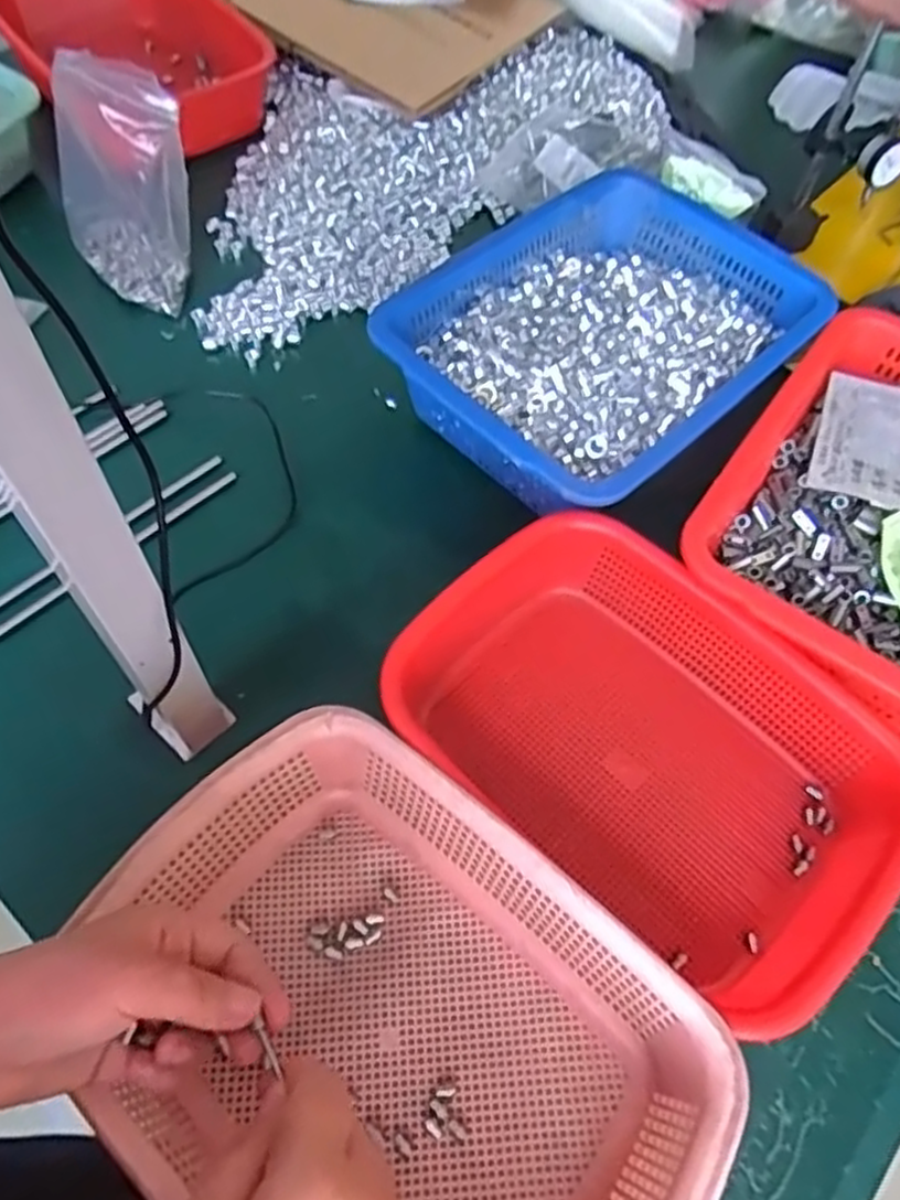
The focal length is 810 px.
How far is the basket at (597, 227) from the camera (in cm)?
63.7
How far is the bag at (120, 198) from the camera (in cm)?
65.6
